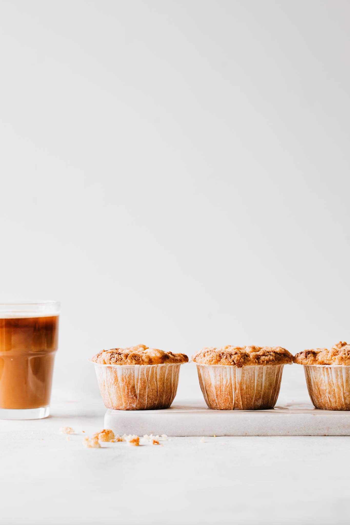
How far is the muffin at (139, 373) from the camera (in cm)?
100.8
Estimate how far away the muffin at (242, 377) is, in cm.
100.5
